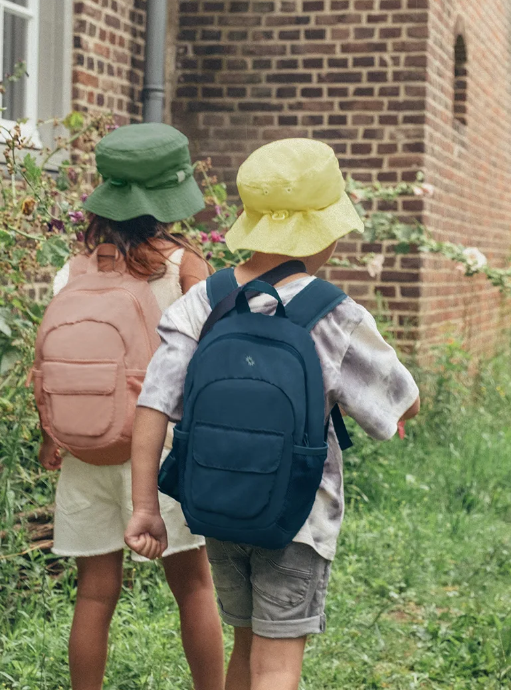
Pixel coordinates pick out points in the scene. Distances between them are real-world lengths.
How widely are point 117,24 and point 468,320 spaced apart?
3.82m

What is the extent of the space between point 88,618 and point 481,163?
27.0ft

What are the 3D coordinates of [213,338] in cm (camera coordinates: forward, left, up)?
(274, 8, 1)

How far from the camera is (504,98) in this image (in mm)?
12498

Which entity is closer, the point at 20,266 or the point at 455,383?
the point at 20,266

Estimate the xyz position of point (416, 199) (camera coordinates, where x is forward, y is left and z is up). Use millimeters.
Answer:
(8342, -955, 860)

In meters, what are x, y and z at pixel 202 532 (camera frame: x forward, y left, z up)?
(2.73, 0.10, -0.37)

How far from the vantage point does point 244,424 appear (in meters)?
2.65

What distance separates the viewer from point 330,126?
8437 millimetres

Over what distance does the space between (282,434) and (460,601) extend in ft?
8.51

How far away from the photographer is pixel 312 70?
8.44 metres

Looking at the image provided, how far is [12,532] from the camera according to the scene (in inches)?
170

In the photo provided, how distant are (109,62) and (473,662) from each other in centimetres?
418

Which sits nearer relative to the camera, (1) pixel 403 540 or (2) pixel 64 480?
(2) pixel 64 480

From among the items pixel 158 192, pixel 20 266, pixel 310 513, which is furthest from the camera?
pixel 20 266

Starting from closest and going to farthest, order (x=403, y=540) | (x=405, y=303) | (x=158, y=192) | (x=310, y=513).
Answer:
1. (x=310, y=513)
2. (x=158, y=192)
3. (x=403, y=540)
4. (x=405, y=303)

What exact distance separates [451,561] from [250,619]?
2722 millimetres

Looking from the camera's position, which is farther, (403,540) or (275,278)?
(403,540)

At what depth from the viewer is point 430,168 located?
8539 mm

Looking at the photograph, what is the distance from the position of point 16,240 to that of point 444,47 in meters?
4.94

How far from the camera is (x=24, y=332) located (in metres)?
4.43

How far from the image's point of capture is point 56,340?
10.8 ft

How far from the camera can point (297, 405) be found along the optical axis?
265 cm
